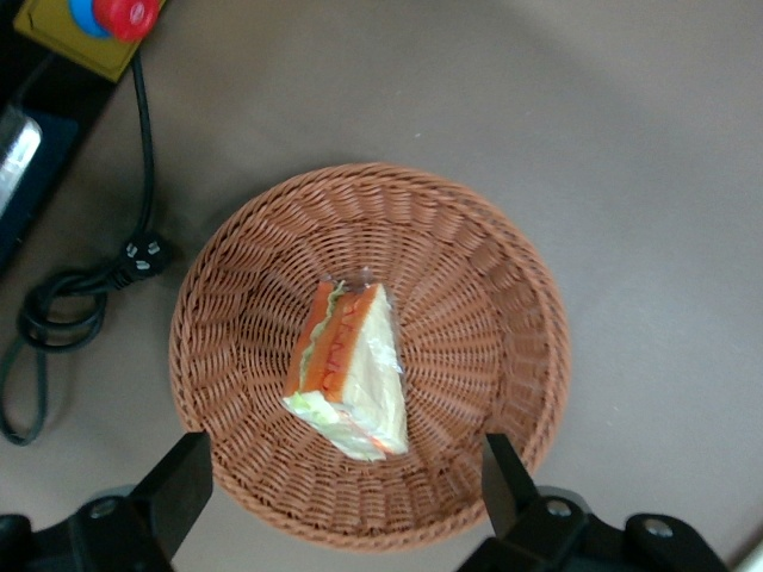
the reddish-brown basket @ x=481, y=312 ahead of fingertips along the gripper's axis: 21 cm
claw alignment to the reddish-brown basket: right 9 cm; up 0 cm
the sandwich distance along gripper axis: 9 cm
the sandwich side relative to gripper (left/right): left
